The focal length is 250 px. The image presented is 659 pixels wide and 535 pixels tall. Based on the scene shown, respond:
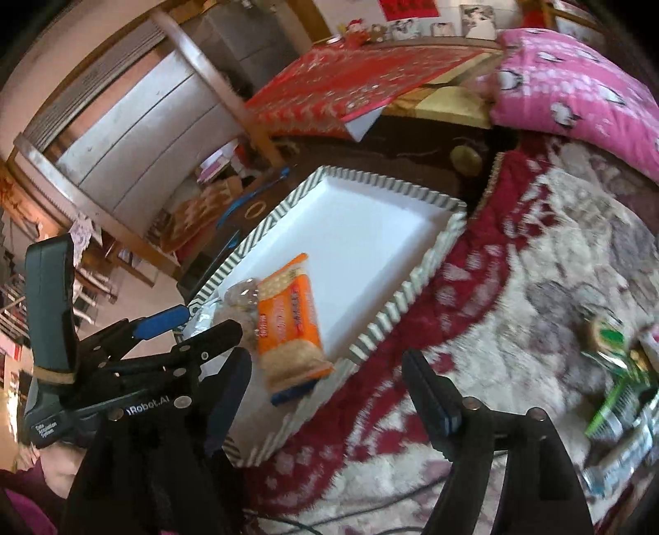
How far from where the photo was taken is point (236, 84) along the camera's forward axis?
5.772 ft

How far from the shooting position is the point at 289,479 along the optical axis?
0.200m

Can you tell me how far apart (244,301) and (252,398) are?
108 millimetres

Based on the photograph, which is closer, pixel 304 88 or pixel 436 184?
pixel 436 184

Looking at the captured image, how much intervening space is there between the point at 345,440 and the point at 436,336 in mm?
129

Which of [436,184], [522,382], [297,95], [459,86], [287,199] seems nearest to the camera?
[522,382]

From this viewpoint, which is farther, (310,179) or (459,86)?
(459,86)

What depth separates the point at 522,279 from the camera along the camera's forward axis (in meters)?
0.197

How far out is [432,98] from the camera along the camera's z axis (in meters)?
0.395

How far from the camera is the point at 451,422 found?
65 millimetres

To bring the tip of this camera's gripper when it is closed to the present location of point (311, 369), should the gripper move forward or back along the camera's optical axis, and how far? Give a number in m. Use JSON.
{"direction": "forward", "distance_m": 0.063}

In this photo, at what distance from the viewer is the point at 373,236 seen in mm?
286

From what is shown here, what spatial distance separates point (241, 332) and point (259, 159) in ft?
4.745

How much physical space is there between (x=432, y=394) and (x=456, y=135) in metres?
0.540

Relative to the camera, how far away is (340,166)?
1.302ft

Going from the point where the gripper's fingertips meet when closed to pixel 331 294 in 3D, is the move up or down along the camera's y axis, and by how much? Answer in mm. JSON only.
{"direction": "up", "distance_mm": 25}

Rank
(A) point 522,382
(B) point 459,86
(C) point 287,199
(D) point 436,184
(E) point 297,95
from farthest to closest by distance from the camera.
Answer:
(E) point 297,95 → (B) point 459,86 → (C) point 287,199 → (D) point 436,184 → (A) point 522,382

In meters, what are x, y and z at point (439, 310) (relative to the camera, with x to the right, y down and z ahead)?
(0.110, 0.026, 0.227)

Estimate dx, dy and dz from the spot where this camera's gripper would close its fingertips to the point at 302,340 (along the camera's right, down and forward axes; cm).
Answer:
(-2.0, 1.0, 7.1)

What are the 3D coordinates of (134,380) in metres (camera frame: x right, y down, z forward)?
(-0.095, 0.048, 0.093)

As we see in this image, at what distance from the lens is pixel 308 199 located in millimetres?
363

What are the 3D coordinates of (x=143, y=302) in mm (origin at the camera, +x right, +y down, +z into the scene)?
(-1276, 131, 1434)

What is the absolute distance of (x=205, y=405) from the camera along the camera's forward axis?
0.235 feet

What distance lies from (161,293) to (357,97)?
149.0 cm

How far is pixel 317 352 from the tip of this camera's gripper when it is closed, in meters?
0.071

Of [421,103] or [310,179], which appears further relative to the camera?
[421,103]

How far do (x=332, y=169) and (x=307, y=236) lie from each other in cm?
10.7
